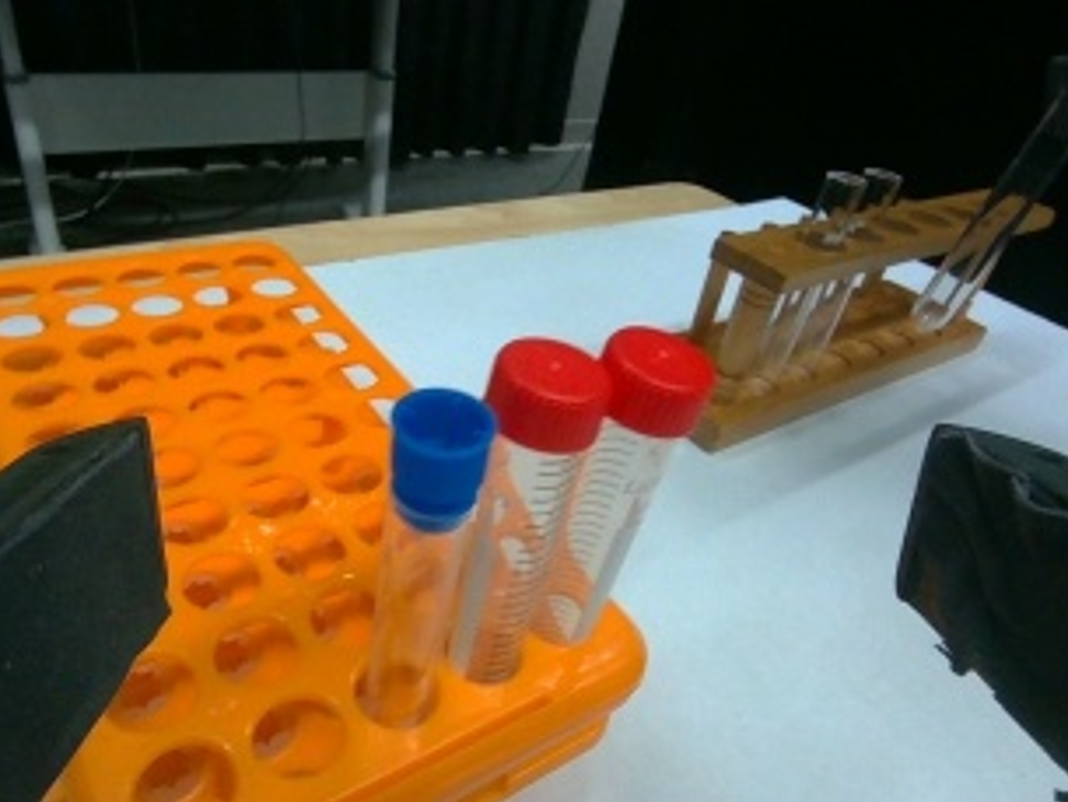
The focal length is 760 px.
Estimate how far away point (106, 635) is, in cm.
7.9
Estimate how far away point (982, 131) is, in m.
0.917
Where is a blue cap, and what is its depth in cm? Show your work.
Pixel: (439, 418)
Edge pixels: (444, 390), (444, 527)
Size in pixels = 527 - 390 = 137 px
True size ≈ 2.2 cm
Distance = focal length × true size / size in pixels = 760 × 2.2 / 137 = 12.2 cm
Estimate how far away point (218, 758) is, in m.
0.146
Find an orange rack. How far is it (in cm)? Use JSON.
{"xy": [197, 341], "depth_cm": 26.8}
